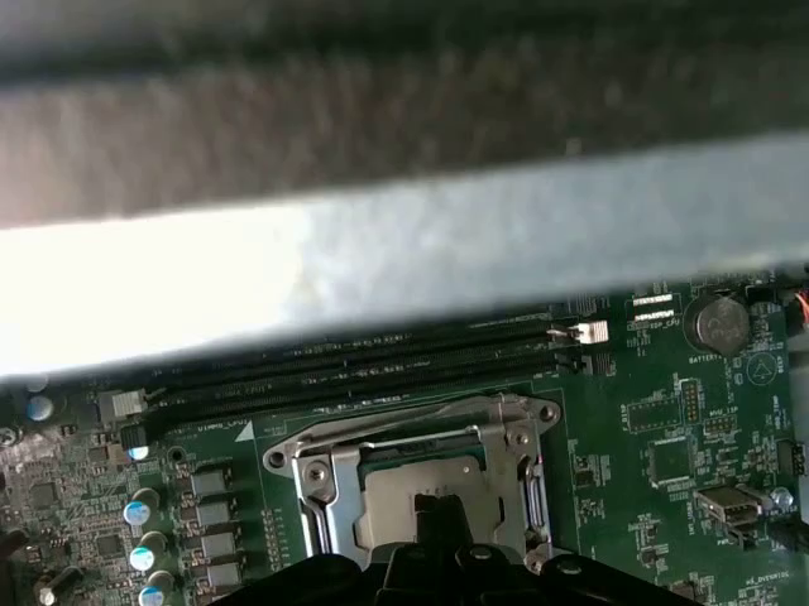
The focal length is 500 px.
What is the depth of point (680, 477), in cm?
18.4
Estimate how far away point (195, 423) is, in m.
0.162
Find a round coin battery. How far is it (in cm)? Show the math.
Pixel: (719, 323)
Endpoints: (685, 314), (750, 332)
Apparent span = √((750 - 685)² + (332 - 314)²) = 67 px
Real span ≈ 2.4 cm
Distance from the camera = focal length × real span / apparent span = 500 × 2.4 / 67 = 17.9 cm
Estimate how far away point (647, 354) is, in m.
0.179
